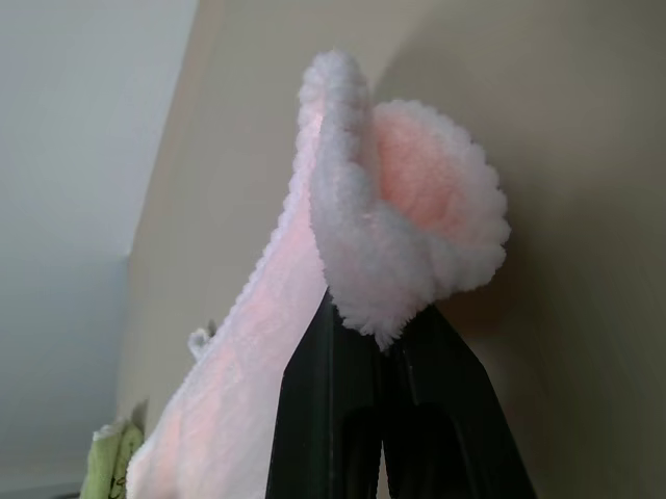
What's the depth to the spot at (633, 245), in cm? 7.1 centimeters.
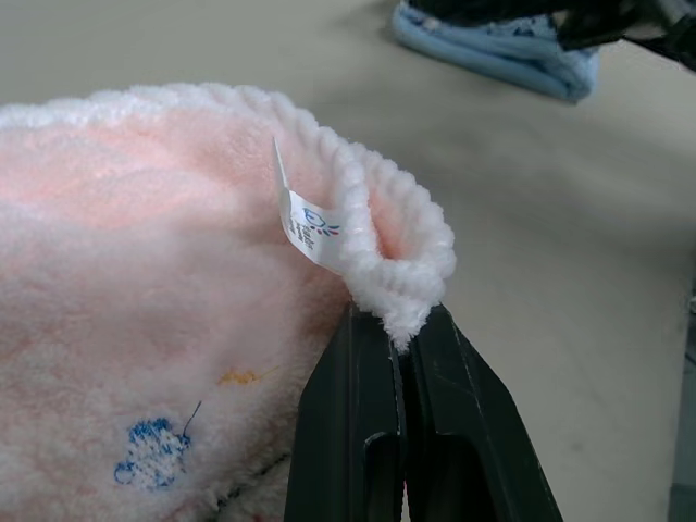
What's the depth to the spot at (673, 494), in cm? 14.0 centimeters.
